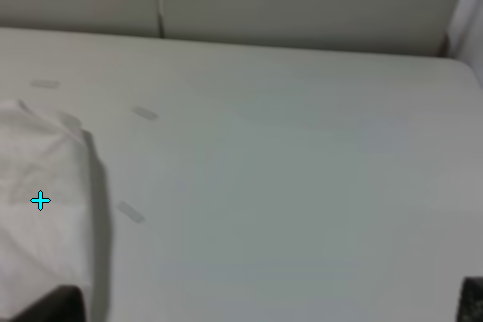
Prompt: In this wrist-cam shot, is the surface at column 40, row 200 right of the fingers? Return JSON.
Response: {"result": false}

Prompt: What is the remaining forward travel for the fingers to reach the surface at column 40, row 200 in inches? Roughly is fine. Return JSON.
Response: {"result_in": 13}

